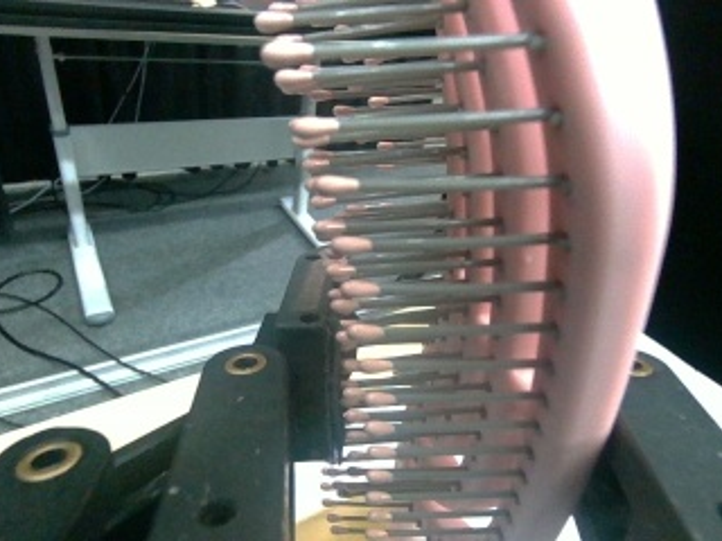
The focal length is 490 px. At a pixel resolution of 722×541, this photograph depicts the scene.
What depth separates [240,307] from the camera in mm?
1431

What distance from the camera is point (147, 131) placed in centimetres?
147.8

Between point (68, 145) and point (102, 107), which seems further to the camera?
point (102, 107)

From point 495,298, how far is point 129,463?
0.052 meters

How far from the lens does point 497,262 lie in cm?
6.5

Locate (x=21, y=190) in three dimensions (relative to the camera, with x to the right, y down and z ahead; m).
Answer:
(-1.175, -0.278, 1.690)

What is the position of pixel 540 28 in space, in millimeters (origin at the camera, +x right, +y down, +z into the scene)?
(18, -25, 49)

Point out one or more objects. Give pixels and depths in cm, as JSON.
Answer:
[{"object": "brush", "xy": [551, 271], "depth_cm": 5.9}]

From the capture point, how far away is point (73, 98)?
1451mm

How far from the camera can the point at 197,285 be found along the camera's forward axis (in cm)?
148.5

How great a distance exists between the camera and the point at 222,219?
1.819 m

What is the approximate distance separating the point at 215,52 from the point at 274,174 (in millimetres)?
670

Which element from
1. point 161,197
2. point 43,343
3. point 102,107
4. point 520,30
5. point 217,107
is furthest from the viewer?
point 161,197

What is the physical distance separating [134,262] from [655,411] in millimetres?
1653

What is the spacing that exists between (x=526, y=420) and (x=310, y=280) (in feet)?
0.156

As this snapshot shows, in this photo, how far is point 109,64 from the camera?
57.16 inches

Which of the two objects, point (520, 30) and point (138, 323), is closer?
point (520, 30)

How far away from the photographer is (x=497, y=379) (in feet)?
0.222
